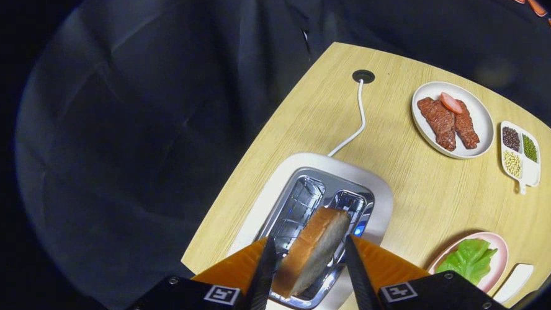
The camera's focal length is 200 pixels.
The camera sees the spot at 205,145 at a depth of 74.4 centimetres.
The depth gap between the spot at 338,189 and the farther spot at 163,125 is 39.3 centimetres.
The distance from the camera to the spot at 429,158 is 30.3 centimetres.
From the camera's viewpoint, the farther of the toaster seen at 369,188 and the spot at 478,188 is the spot at 478,188.
